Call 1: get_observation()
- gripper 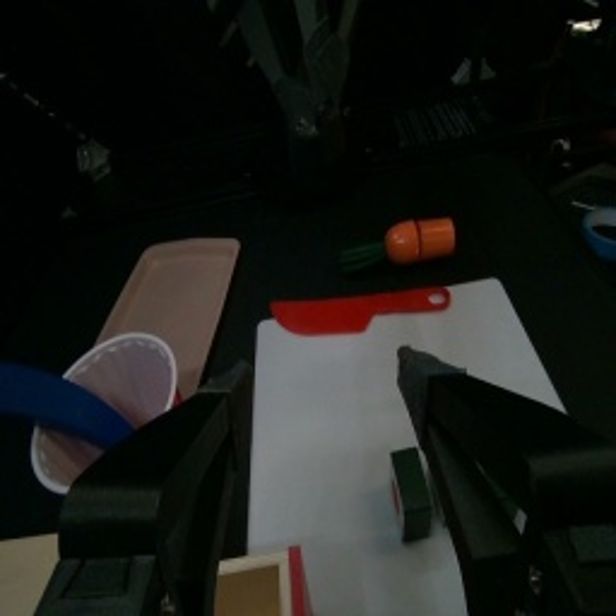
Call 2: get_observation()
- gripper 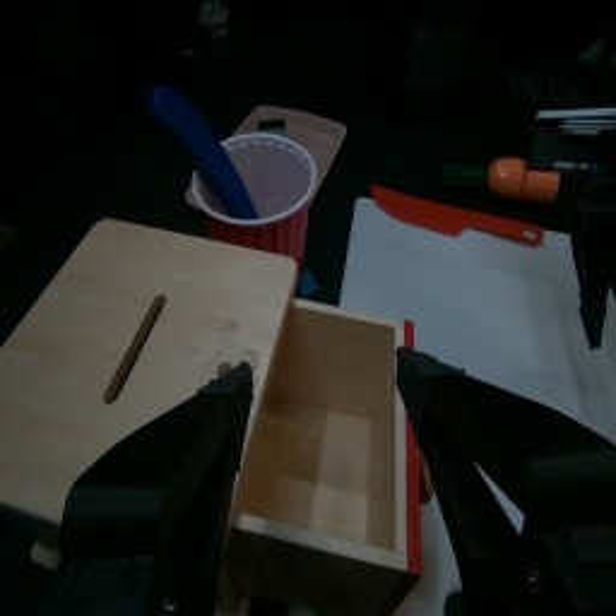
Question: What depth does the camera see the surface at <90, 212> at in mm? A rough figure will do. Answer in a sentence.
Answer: The range from the camera to the surface at <90, 212> is 421 millimeters.

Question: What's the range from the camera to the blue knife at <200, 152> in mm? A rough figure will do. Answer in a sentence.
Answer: The blue knife at <200, 152> sits 266 millimeters from the camera.

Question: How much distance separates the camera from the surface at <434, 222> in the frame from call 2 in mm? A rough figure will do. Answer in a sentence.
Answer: The camera sees the surface at <434, 222> in the frame from call 2 at a depth of 404 millimeters.

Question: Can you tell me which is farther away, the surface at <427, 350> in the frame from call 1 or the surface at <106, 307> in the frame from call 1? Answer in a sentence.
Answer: Given the surface at <427, 350> in the frame from call 1 and the surface at <106, 307> in the frame from call 1, the farther one from the lens is the surface at <106, 307> in the frame from call 1.

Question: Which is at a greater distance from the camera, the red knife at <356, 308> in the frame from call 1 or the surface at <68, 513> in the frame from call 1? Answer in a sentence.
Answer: Between the red knife at <356, 308> in the frame from call 1 and the surface at <68, 513> in the frame from call 1, the one lying at greater depth is the red knife at <356, 308> in the frame from call 1.

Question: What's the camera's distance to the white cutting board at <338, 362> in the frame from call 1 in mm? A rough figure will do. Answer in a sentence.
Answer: The estimated depth of the white cutting board at <338, 362> in the frame from call 1 from the camera is 354 millimeters.

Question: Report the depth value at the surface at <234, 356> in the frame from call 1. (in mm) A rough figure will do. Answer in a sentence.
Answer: From the look of it, the surface at <234, 356> in the frame from call 1 is 381 millimeters from the camera.

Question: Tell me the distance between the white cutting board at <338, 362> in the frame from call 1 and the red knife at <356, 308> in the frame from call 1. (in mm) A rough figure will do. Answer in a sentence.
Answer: The distance of the white cutting board at <338, 362> in the frame from call 1 from the red knife at <356, 308> in the frame from call 1 is about 54 millimeters.

